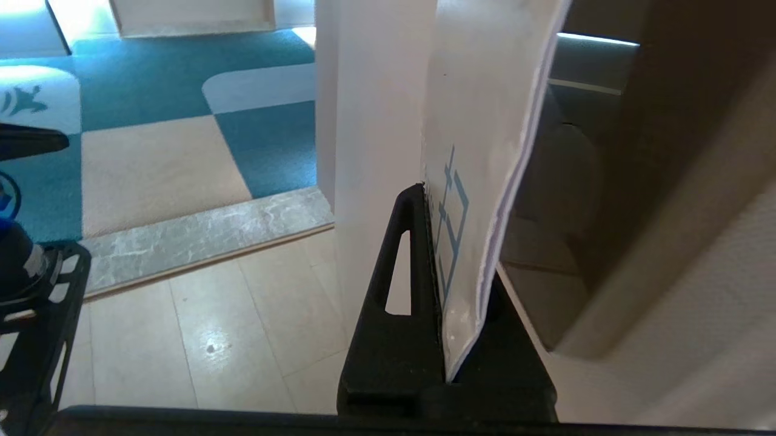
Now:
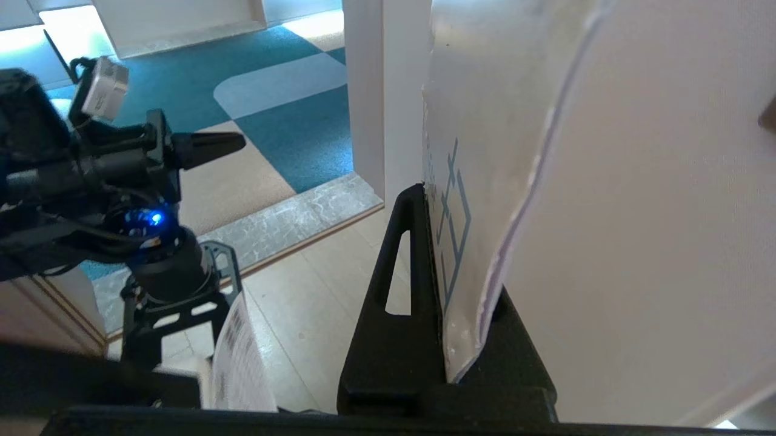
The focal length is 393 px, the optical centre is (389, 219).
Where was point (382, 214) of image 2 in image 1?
[332, 233]
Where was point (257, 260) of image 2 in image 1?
[189, 261]
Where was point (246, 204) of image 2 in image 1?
[198, 202]
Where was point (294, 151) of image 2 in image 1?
[263, 155]
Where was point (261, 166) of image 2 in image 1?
[226, 166]
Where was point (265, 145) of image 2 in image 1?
[237, 145]
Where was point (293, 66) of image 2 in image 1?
[289, 71]
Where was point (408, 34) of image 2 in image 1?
[348, 54]
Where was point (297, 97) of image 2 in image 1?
[284, 102]
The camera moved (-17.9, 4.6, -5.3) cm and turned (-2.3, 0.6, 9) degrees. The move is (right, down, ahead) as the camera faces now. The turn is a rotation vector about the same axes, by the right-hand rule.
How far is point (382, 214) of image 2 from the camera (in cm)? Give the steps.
Match in image 1: (332, 233)
Lens distortion: small
Without the rotation = (332, 233) rotated by (2.3, -0.6, -9) degrees = (330, 226)
Parallax in x = 330 - 382 = -52 px
Pixels from centre = 330 - 389 = -59 px
Depth = (focal length × move right - pixels from centre × move ahead) / parallax = (393 × (-17.9) - (-59) × (-5.3)) / (-52) = (-7034.7 - 312.7) / (-52) = -7347.4 / (-52) = 141.3 cm
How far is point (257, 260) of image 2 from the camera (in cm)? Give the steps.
Match in image 1: (189, 261)
Lens distortion: small
Without the rotation = (189, 261) rotated by (2.3, -0.6, -9) degrees = (193, 276)
Parallax in x = 193 - 257 = -64 px
Pixels from centre = 193 - 389 = -196 px
Depth = (focal length × move right - pixels from centre × move ahead) / parallax = (393 × (-17.9) - (-196) × (-5.3)) / (-64) = (-7034.7 - 1038.8) / (-64) = -8073.5 / (-64) = 126.1 cm
